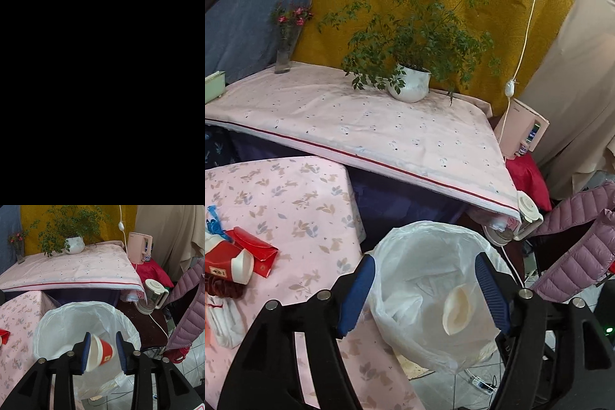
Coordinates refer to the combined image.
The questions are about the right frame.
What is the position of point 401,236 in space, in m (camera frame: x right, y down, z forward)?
(-0.013, 0.050, 0.305)

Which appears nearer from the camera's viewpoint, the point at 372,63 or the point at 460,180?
the point at 460,180

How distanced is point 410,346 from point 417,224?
0.646ft

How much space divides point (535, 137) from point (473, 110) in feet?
1.074

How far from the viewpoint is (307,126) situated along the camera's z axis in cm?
39.2

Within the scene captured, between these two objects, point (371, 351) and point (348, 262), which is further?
point (348, 262)

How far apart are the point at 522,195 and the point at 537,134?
0.845 feet

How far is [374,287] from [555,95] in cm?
104.1

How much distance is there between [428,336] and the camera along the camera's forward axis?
36.6 cm

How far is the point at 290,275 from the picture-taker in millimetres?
230

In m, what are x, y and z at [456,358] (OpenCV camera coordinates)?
(0.059, 0.210, 0.197)

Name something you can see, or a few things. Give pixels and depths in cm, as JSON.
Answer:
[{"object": "bench", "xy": [303, 201], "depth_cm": 31.6}]

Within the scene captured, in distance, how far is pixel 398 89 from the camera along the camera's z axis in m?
0.618

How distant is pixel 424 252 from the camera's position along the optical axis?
15.34 inches

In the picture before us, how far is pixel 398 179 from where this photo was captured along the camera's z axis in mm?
415

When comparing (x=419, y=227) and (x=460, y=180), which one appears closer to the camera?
(x=419, y=227)

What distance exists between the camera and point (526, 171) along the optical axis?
0.723 meters

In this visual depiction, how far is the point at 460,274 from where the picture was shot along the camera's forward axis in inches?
15.51
